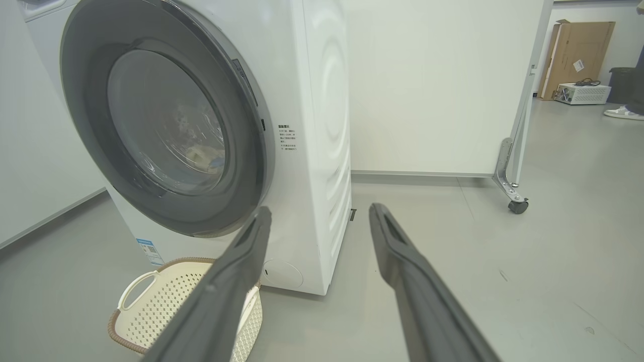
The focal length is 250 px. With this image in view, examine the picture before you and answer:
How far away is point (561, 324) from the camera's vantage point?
0.529 meters

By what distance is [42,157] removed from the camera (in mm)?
1040

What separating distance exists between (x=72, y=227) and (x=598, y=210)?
211.2 cm

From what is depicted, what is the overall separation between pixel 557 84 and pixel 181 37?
8.886 feet

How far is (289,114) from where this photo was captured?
413 millimetres

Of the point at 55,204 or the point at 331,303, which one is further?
the point at 55,204

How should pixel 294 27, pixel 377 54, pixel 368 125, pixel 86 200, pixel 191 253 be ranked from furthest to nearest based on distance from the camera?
pixel 86 200 > pixel 368 125 > pixel 377 54 > pixel 191 253 > pixel 294 27

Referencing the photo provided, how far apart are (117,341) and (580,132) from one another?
90.02 inches

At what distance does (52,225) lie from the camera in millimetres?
1091

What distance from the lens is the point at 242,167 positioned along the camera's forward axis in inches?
17.51

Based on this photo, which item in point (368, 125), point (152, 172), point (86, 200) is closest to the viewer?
point (152, 172)

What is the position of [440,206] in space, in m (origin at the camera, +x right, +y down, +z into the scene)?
(0.465, 0.101, 0.960)

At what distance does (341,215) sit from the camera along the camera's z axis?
2.524ft

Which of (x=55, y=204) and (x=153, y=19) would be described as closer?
(x=153, y=19)

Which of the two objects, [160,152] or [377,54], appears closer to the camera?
[160,152]

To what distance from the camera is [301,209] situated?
19.77 inches

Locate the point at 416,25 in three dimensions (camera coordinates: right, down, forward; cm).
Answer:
(32.6, -52.9, 83.4)

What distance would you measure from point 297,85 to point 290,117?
53 mm

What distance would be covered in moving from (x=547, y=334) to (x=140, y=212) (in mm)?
1010

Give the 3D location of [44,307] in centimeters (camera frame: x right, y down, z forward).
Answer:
(-83.0, 38.2, 69.8)

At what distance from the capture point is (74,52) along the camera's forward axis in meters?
0.433

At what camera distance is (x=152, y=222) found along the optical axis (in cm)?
66.2

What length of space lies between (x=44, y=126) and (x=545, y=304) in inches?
74.75
